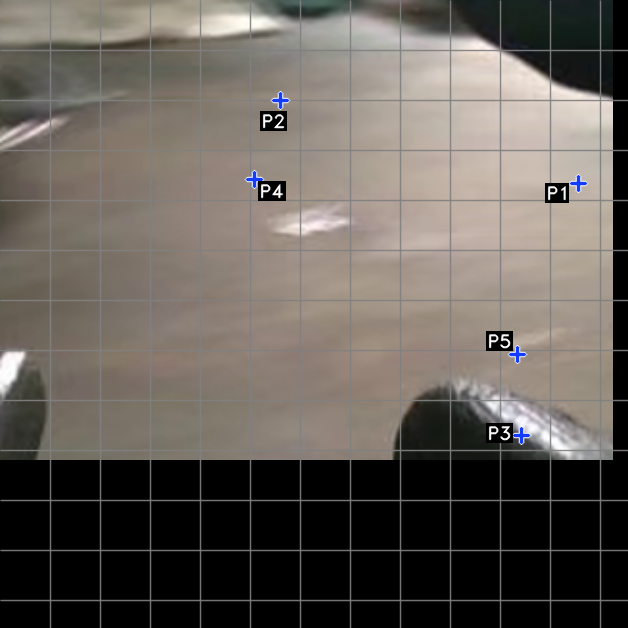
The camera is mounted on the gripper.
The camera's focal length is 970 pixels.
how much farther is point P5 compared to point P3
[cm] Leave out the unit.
12.3
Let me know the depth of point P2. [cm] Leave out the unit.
41.3
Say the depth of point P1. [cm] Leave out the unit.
30.4
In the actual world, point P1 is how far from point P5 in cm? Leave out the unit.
10.9
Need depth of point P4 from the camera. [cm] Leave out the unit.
32.3
